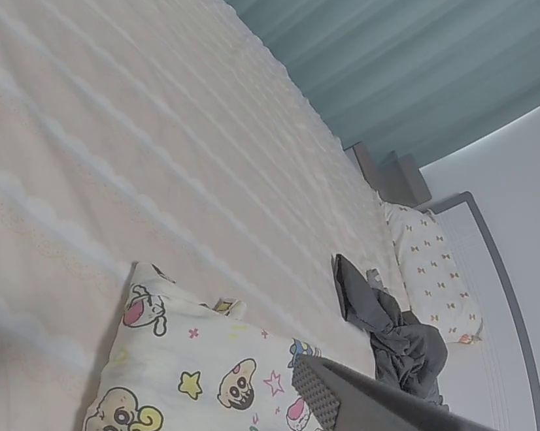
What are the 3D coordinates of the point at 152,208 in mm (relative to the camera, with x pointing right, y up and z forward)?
(-110, 6, 310)

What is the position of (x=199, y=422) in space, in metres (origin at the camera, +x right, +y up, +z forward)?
(-0.037, -0.138, 0.206)

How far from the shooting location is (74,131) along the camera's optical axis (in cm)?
25.5

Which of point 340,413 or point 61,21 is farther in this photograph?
point 61,21

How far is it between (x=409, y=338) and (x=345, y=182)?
584 millimetres

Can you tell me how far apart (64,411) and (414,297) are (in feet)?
4.785

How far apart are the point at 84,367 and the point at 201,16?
76.6cm

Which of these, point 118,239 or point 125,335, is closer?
point 125,335

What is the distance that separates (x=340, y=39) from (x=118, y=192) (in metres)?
1.444

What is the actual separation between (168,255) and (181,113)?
0.216 meters

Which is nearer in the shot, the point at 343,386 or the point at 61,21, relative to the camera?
the point at 343,386

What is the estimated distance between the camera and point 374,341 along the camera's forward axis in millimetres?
769

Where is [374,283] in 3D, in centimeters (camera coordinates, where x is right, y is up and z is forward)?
(27.9, -17.6, 93.0)

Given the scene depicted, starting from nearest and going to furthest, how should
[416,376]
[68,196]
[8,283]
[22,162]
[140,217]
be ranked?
[8,283], [22,162], [68,196], [140,217], [416,376]

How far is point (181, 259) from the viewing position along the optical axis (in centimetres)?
32.0

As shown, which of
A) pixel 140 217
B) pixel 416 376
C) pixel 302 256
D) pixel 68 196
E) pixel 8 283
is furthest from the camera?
pixel 416 376

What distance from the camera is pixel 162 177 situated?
0.342 metres

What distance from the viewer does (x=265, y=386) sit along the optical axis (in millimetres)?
286

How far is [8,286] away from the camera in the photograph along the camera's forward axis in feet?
0.526

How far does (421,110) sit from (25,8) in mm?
1959

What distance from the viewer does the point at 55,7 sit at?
29.2 centimetres

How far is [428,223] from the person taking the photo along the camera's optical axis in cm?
175.2

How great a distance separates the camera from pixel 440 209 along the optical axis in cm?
193.8
